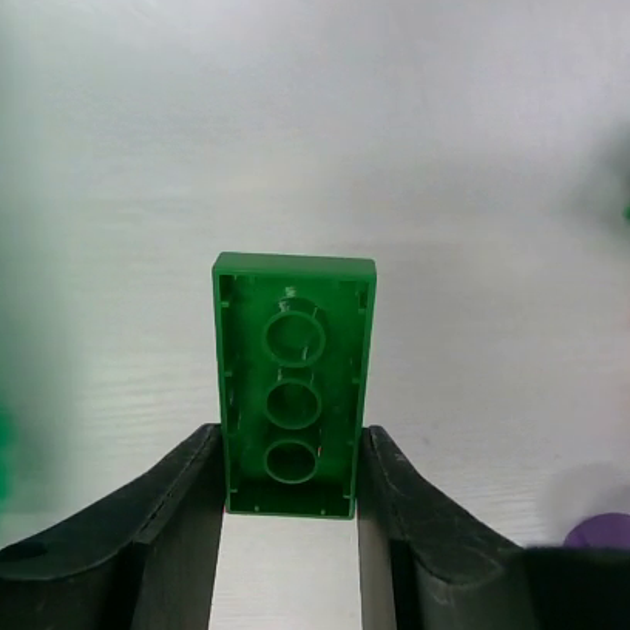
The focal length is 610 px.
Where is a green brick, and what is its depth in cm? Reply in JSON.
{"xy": [292, 314], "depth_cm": 11.8}
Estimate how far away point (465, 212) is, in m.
0.199
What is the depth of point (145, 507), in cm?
9.3
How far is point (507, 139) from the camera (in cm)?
19.0
